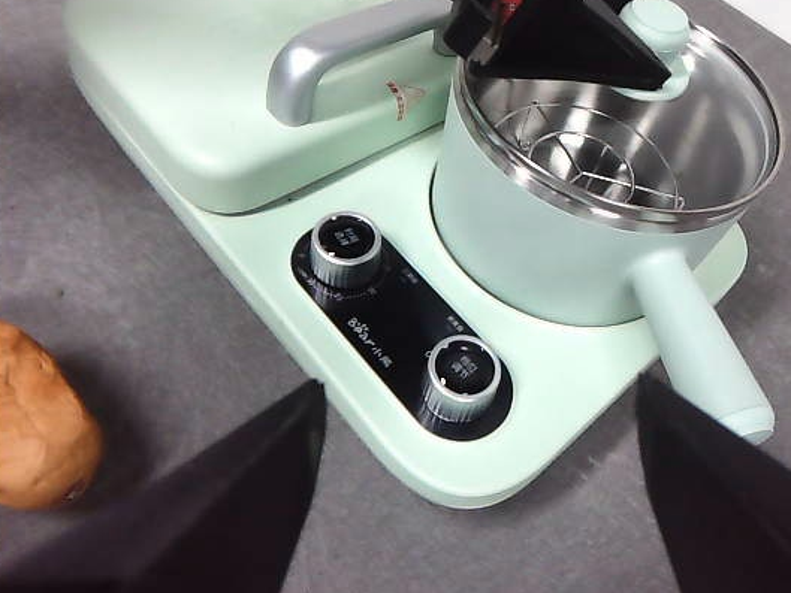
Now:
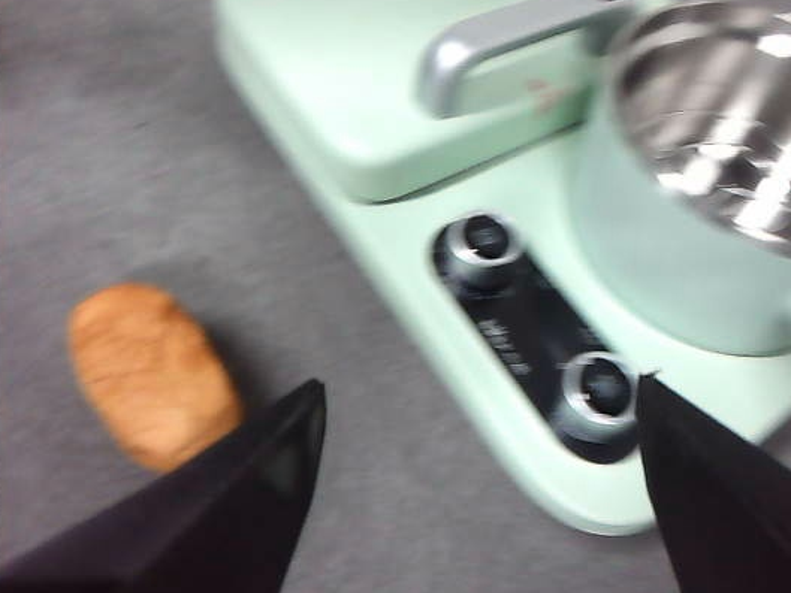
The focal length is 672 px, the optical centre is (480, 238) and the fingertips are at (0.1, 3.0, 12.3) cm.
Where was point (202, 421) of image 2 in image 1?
[60, 449]
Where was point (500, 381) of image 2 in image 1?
[367, 376]
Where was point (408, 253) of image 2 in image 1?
[272, 260]
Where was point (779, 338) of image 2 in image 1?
[629, 305]
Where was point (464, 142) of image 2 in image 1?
[324, 147]
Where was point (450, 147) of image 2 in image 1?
[310, 152]
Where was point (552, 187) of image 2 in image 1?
[417, 186]
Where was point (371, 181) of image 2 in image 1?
[229, 192]
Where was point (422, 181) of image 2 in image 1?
[284, 189]
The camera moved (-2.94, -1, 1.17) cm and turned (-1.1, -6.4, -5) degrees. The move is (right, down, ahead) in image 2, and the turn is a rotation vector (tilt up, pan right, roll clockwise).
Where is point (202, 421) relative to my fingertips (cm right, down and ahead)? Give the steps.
Same point in image 1: (60, 449)
Lens distortion: small
With the camera's turn undone = (60, 449) rotated by (1.1, 6.4, 5) degrees = (145, 391)
Shift in x = 145 − 202 = -57 px
Pixels from centre = 145 − 480 = -335 px
Depth = (focal length × move right − pixels from centre × move ahead) / shift = (672 × (-2.94) − (-335) × 1.17) / (-57) = (-1975.68 − (-391.95)) / (-57) = -1583.73 / (-57) = 27.8 cm
Right of the camera ≈ -11.4 cm
Down from the camera ≈ 7.5 cm
Offset = (right, down, depth) − fingertips = (-11.4, 7.5, 27.8) − (0.1, 3.0, 12.3) = (-11.5, 4.5, 15.5) cm
Between the fingers? no
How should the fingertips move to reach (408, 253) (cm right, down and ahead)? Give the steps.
Same point in image 1: (272, 260)
Lens distortion: small
With the camera's turn undone = (272, 260) rotated by (1.1, 6.4, 5) degrees = (351, 232)
Shift in x = 351 − 408 = -57 px
Pixels from centre = 351 − 480 = -129 px
Depth = (focal length × move right − pixels from centre × move ahead) / shift = (672 × (-2.94) − (-129) × 1.17) / (-57) = (-1975.68 − (-150.93)) / (-57) = -1824.75 / (-57) = 32.0 cm
Right of the camera = (x − centre x) × depth / focal length = (408 − 480) × 32.0 / 672 = -3.4 cm
Down from the camera = (y − centre y) × depth / focal length = (253 − 238) × 32.0 / 672 = 0.7 cm
Offset = (right, down, depth) − fingertips = (-3.4, 0.7, 32.0) − (0.1, 3.0, 12.3) = (-3.5, -2.3, 19.7) cm
Between the fingers? no
